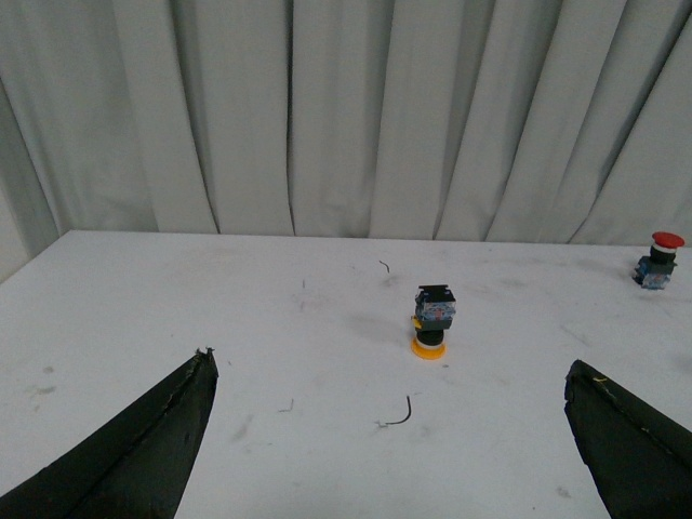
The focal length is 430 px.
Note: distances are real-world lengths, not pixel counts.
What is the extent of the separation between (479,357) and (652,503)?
420 mm

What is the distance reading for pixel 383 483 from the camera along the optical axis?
1.139 feet

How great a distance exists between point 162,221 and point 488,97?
510 millimetres

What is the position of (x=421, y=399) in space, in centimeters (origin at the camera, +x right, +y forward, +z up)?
(7.3, 42.5, -13.2)

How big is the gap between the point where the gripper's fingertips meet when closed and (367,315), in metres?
0.439

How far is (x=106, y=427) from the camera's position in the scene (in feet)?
0.237

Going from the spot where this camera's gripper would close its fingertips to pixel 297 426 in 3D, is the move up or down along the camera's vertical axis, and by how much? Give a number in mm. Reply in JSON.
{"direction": "down", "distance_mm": 125}

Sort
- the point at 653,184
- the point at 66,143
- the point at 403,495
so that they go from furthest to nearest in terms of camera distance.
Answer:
the point at 653,184 > the point at 66,143 > the point at 403,495

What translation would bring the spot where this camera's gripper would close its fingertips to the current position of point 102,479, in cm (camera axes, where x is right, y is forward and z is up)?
(-4.4, -4.0, -1.0)

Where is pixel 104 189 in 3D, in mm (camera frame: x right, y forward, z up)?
(-366, 645, 114)

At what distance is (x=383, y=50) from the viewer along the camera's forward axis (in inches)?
21.14

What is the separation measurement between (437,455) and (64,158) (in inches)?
24.67

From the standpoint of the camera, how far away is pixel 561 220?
681 mm

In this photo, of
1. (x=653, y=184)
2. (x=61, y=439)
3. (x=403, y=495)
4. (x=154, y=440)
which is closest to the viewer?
(x=154, y=440)

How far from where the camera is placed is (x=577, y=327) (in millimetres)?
532

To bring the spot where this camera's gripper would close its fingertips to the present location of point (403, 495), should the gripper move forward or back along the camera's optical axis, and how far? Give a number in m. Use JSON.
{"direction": "forward", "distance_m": 0.238}

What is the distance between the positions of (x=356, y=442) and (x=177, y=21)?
0.521 m

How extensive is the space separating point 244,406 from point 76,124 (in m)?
0.457

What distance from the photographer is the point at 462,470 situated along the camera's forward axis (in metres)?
0.360

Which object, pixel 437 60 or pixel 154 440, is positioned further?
pixel 437 60

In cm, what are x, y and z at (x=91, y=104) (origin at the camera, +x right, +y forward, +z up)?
(-34.1, 56.9, 21.5)

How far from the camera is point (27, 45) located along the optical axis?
0.525 meters

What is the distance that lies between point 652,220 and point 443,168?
0.354 m

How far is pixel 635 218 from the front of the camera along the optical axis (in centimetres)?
67.8

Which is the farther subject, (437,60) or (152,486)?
(437,60)

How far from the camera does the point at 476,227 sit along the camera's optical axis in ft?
2.285

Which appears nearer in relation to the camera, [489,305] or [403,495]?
[403,495]
